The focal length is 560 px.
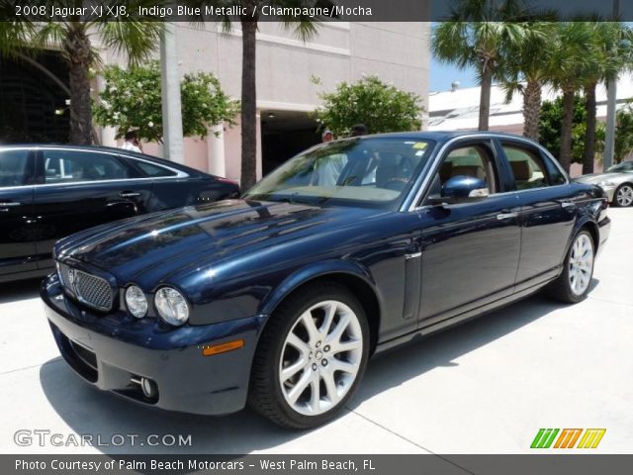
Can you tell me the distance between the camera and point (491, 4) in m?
14.7

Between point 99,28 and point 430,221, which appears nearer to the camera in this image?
point 430,221

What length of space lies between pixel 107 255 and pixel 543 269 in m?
3.18

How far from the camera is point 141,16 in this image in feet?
27.5

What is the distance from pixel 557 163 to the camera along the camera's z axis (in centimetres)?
483

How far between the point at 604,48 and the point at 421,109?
25.8 ft

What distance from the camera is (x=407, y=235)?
3.10 meters

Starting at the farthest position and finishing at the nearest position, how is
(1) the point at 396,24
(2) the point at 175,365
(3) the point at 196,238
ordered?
(1) the point at 396,24
(3) the point at 196,238
(2) the point at 175,365

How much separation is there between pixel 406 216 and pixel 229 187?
11.1 ft

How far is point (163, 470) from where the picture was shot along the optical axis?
2.46 metres

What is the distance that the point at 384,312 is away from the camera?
2982mm

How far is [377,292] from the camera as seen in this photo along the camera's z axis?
292 centimetres

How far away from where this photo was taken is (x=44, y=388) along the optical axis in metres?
3.26

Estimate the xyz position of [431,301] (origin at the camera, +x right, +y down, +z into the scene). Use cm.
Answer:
(67, 37, 326)

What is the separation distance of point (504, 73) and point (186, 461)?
16.1 metres

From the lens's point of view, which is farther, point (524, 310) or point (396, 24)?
point (396, 24)

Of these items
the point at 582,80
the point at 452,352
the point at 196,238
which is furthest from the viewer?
the point at 582,80

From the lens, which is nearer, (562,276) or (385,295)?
(385,295)

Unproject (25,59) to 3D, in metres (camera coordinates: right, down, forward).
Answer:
(-7.86, -4.79, 15.12)

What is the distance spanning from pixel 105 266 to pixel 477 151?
8.63 ft

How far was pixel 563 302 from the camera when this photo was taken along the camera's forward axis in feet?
16.0

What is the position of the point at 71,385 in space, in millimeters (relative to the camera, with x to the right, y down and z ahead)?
(-1435, 866, 3283)

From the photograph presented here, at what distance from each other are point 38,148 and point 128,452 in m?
3.61
